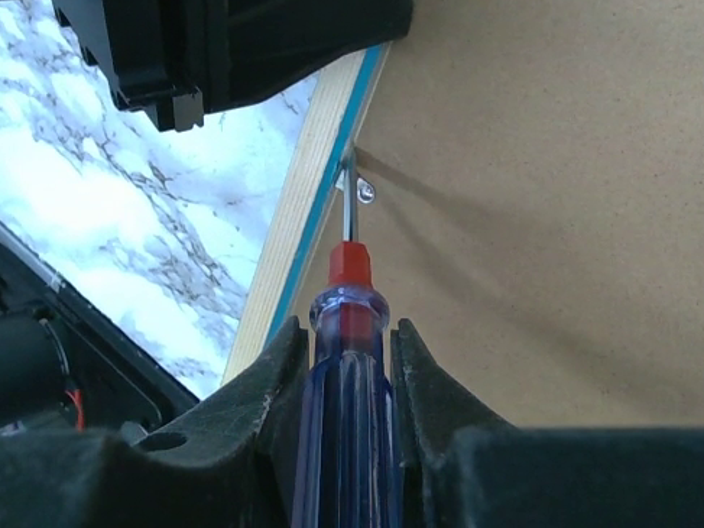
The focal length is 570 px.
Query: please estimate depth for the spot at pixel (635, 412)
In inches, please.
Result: 6.8 in
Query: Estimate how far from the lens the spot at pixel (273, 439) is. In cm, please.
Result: 7.4 cm
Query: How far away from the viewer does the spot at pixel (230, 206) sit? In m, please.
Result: 0.262 m
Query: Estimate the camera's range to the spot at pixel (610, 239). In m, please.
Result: 0.166 m
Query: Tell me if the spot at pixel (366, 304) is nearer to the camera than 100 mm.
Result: No
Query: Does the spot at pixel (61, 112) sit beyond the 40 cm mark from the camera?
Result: No
